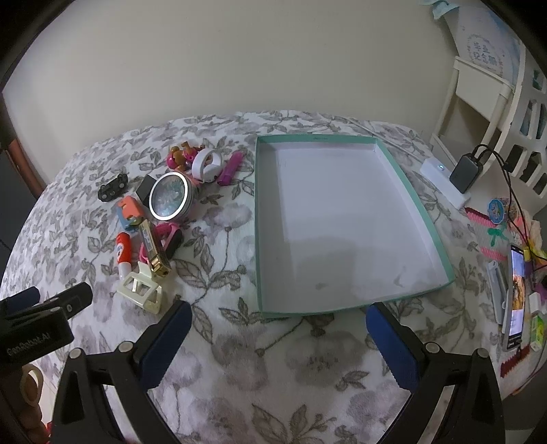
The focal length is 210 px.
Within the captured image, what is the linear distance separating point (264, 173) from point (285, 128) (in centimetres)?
16.7

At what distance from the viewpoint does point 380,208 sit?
0.28 metres

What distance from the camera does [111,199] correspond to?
12.45 inches

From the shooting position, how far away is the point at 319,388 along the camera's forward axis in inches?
6.36

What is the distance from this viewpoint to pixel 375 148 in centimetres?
34.9

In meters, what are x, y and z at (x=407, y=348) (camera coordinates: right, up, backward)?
(0.051, -0.042, -0.062)

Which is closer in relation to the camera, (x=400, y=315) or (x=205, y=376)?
(x=205, y=376)

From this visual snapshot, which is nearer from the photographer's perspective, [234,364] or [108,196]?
[234,364]

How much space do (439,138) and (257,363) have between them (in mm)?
711

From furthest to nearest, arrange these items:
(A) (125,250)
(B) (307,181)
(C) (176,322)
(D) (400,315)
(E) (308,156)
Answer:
(E) (308,156), (B) (307,181), (A) (125,250), (D) (400,315), (C) (176,322)

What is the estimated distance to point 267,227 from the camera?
0.857 ft

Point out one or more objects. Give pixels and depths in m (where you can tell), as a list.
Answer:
- phone (516, 297)
- purple lighter (231, 169): 0.320 m
- charger (465, 169)
- gold bar (154, 249): 0.207 m
- tape roll (31, 383)
- white ring (205, 164)

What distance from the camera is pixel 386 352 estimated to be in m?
0.08

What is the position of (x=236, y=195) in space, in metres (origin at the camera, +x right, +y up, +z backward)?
(-0.059, 0.066, -0.298)

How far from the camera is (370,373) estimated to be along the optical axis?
16.4 centimetres

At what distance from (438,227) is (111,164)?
719 millimetres

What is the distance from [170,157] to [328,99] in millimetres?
403

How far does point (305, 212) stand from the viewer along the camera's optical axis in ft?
0.90
